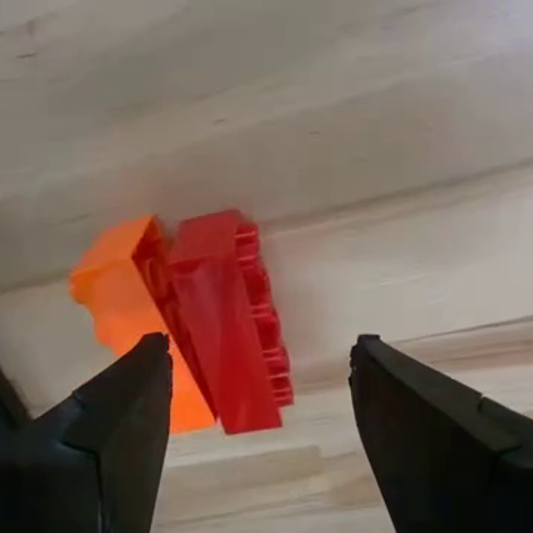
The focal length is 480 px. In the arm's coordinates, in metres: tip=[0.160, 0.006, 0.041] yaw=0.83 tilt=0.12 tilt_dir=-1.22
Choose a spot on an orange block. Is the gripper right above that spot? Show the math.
Orange block: at (120, 283)
Spot straight below the gripper: (261, 306)
Gap right in the image ≈ -0.037 m
Gap up in the image ≈ 0.005 m
Image right, in the arm's axes = (cos(yaw), sin(yaw)) = (cos(0.83), sin(0.83)) = (0.675, 0.738)
Image up, in the arm's axes = (-sin(yaw), cos(yaw)) = (-0.738, 0.675)
Move = gap right × image right + gap up × image up = -0.037 × (0.675, 0.738) + 0.005 × (-0.738, 0.675) = (-0.029, -0.024) m
Goal = tip + move = (0.160, 0.006) + (-0.029, -0.024) = (0.131, -0.018) m
Distance to move = √((-0.029)² + (-0.024)²) = 0.038 m
Lined up (within 0.02 m)? 0.038 ≥ 0.02, so no
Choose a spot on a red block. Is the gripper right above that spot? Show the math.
Red block: at (216, 267)
Spot straight below the gripper: (261, 306)
Gap right in the image ≈ -0.011 m
Gap up in the image ≈ 0.013 m
Image right, in the arm's axes = (cos(yaw), sin(yaw)) = (cos(0.83), sin(0.83)) = (0.675, 0.738)
Image up, in the arm's axes = (-sin(yaw), cos(yaw)) = (-0.738, 0.675)
Move = gap right × image right + gap up × image up = -0.011 × (0.675, 0.738) + 0.013 × (-0.738, 0.675) = (-0.017, 0.001) m
Goal = tip + move = (0.160, 0.006) + (-0.017, 0.001) = (0.143, 0.007) m
Distance to move = √((-0.017)² + 0.001²) = 0.017 m
Lined up (within 0.02 m)? 0.017 < 0.02, so yes
